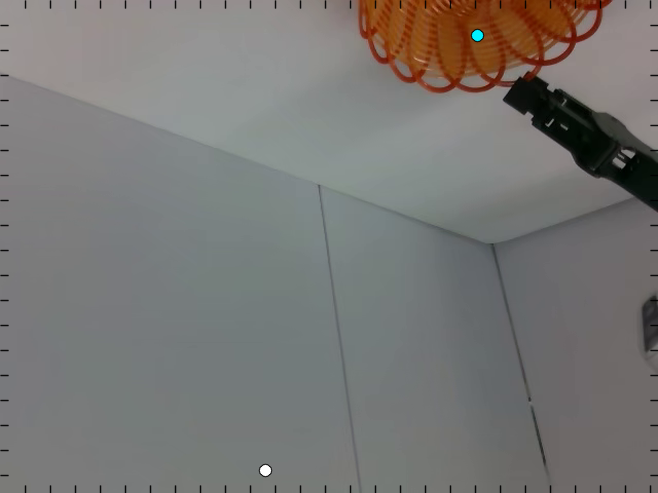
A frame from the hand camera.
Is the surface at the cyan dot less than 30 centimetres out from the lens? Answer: no
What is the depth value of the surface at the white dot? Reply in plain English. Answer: The surface at the white dot appears at a camera distance of 46.3 centimetres.
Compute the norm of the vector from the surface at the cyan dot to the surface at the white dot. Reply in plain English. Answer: Going straight from the surface at the cyan dot to the surface at the white dot covers 34.2 centimetres.
